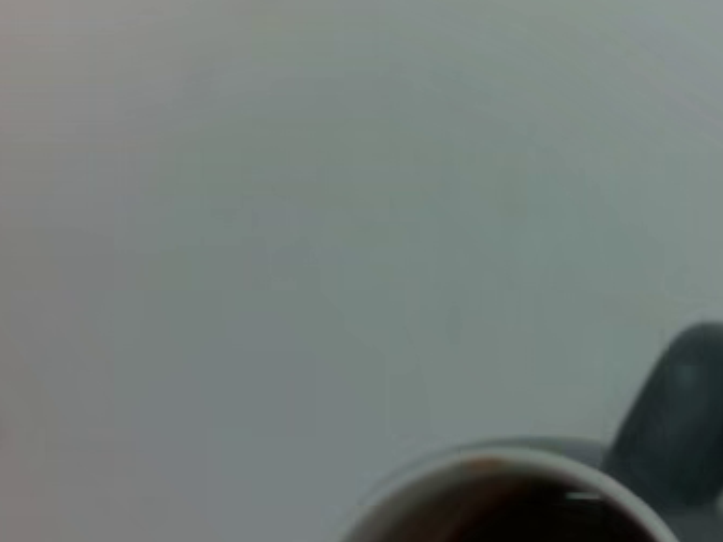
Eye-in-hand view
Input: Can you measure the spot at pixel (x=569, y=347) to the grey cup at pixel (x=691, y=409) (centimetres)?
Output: 7.2 cm.
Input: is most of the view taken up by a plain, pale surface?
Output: yes, it is
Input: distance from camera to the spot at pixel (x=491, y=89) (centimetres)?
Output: 34.2 cm.
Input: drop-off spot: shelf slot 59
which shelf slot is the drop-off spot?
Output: slot 59
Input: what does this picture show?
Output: a blurry close-up of a plain greyish surface, with the rim of a cup holding some dark stuff and a dark rounded piece at the bottom right.
